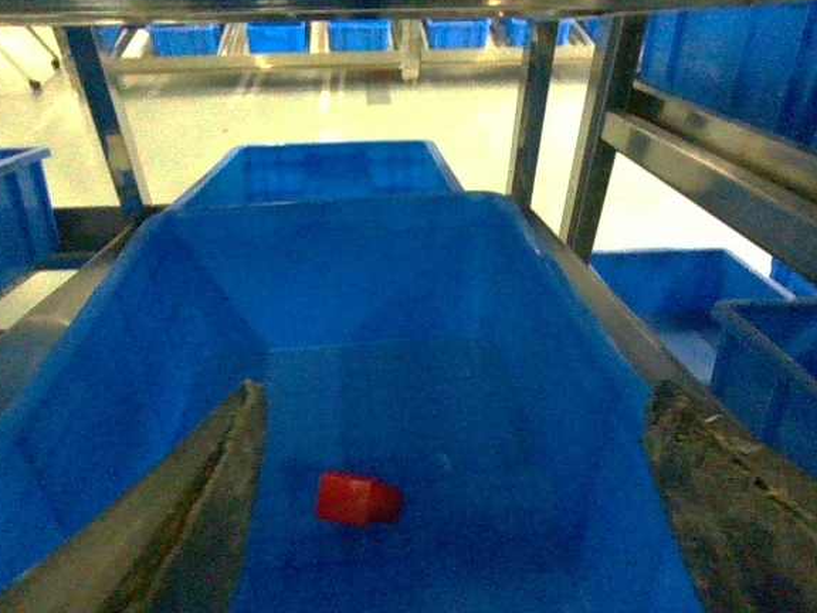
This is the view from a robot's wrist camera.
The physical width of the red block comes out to 4 cm.
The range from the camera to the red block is 39 cm.
